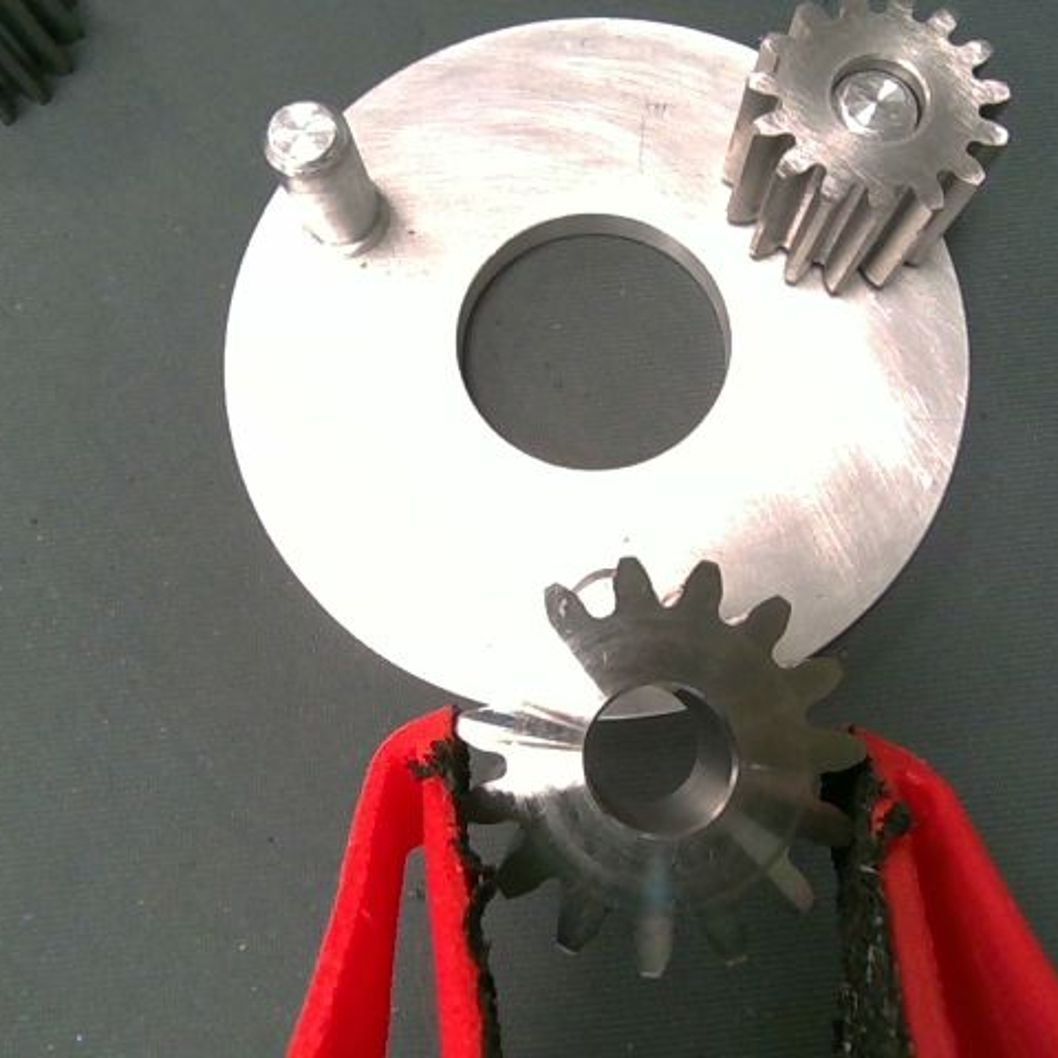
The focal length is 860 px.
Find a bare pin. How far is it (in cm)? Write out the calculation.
Pixel: (322, 177)
Edge pixels: (289, 107), (361, 251)
Apparent size = sqrt((361 - 289)^2 + (251 - 107)^2) = 161 px
Actual size: about 2.7 cm
Depth = focal length * actual size / apparent size = 860 * 2.7 / 161 = 14.4 cm
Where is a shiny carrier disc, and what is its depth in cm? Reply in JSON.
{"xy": [364, 483], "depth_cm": 15.1}
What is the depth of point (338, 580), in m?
0.149
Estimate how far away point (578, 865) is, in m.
0.079
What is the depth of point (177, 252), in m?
0.166
